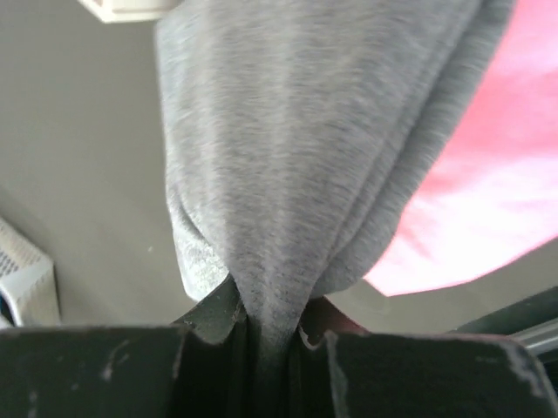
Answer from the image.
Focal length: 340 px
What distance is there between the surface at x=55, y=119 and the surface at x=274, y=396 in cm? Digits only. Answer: 49.4
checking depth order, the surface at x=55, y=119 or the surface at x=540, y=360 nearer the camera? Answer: surface at x=540, y=360
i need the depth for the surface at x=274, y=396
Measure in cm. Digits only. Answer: 8.3
